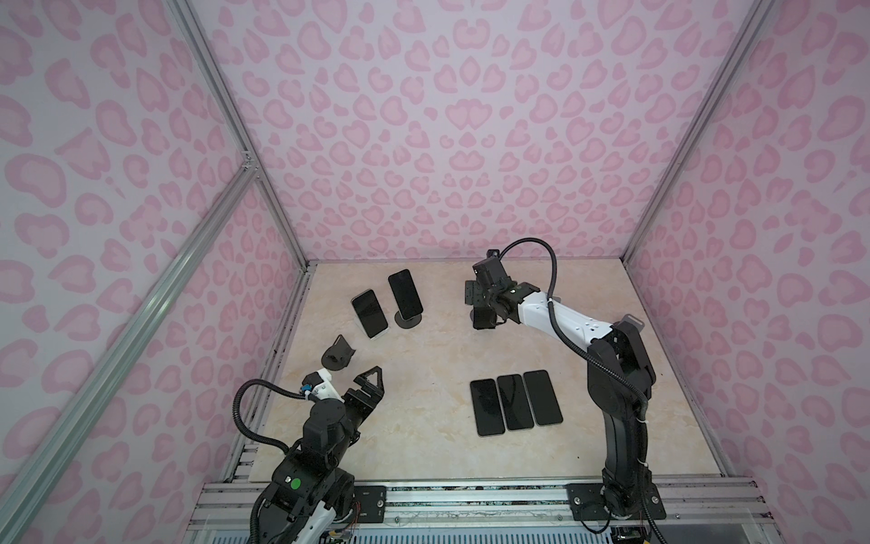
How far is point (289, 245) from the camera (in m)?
1.17
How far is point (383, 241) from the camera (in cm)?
119.6
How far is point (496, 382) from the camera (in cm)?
92.6
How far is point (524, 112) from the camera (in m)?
0.89
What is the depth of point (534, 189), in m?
1.06
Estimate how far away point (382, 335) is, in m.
1.02
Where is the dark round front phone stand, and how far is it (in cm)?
(337, 357), 92.2 cm
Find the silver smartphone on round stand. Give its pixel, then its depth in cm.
(406, 295), 98.7 cm
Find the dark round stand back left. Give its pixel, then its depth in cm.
(406, 323), 105.0 cm
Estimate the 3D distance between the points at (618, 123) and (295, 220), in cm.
100.6
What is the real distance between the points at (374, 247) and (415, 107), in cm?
50.0
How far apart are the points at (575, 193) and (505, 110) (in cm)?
35.6
